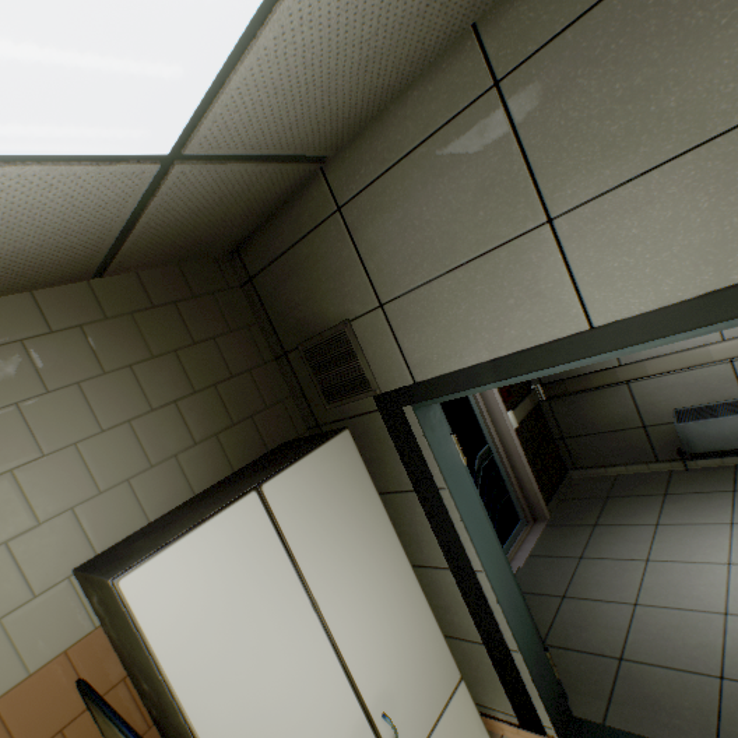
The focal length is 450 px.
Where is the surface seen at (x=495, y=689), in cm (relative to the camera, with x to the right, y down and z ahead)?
(73, 187, 256)

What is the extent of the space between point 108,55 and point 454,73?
3.77ft

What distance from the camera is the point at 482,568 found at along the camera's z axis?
91.6 inches

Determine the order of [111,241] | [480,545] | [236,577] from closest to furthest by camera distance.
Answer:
[236,577] → [111,241] → [480,545]

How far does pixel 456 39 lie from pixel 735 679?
133 inches

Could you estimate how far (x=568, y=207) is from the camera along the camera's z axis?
1.58 metres

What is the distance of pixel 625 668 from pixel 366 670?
1.84 meters

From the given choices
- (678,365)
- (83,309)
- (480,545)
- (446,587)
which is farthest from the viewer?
(678,365)

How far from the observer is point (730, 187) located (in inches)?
52.4

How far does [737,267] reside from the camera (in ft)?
4.50

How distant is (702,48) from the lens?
1279 millimetres

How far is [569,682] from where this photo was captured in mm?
2789

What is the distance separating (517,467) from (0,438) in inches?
168

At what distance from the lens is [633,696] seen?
256 centimetres

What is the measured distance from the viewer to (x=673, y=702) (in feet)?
8.04

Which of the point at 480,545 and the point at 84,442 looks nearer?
the point at 84,442

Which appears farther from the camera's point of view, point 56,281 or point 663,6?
point 56,281

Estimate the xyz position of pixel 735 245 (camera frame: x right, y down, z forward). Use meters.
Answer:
(1.04, -0.35, 1.36)

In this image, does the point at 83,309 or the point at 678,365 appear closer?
the point at 83,309

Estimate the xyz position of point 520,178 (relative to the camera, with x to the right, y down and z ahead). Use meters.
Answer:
(0.52, -0.66, 1.63)

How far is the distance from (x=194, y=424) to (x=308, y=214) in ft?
4.03

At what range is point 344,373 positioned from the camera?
2439mm

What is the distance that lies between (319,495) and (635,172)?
5.43 ft
